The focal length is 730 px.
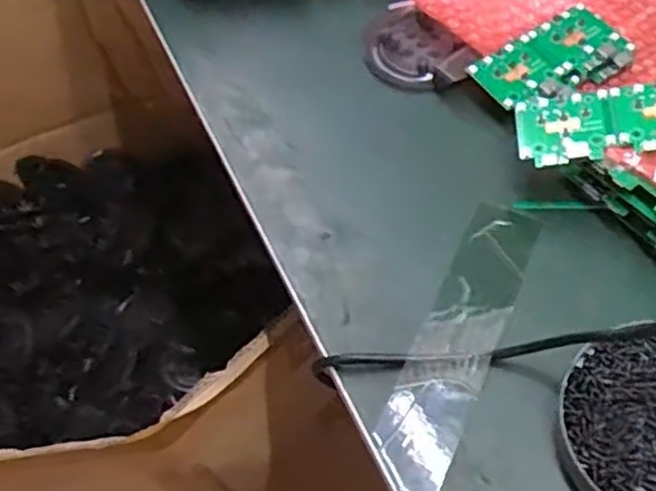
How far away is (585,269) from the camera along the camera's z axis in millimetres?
424

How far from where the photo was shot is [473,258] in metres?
0.444

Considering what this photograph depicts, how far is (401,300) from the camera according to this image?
43.5 centimetres

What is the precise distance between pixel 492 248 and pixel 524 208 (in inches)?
1.50

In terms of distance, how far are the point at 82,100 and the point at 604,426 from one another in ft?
2.925

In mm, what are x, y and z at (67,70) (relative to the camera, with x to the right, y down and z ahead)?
(-327, -221, 985)

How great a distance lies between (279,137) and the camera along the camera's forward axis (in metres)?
0.517

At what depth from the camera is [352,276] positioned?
17.78 inches

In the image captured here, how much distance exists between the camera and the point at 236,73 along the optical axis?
55.8cm

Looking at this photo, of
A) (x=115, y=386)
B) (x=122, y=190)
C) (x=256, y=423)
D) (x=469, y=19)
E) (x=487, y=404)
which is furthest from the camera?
(x=122, y=190)

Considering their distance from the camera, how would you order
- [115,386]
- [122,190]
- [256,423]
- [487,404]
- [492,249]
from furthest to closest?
[122,190]
[115,386]
[256,423]
[492,249]
[487,404]

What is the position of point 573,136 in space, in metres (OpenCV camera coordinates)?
(0.153, -0.068, 0.441)

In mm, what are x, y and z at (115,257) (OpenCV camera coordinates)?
(-285, 17, 1031)

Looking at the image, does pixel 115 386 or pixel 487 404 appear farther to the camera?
pixel 115 386

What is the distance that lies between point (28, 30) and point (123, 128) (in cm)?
17.4

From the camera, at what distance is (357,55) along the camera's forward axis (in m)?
0.557

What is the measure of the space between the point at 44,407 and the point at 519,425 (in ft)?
2.358

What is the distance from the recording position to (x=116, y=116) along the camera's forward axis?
3.503 feet

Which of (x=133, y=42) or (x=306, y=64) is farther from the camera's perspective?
(x=133, y=42)

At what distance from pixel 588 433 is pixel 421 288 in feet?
0.436

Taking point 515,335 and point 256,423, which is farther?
point 256,423

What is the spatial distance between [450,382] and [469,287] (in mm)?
65

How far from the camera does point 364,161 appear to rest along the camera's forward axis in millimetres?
505
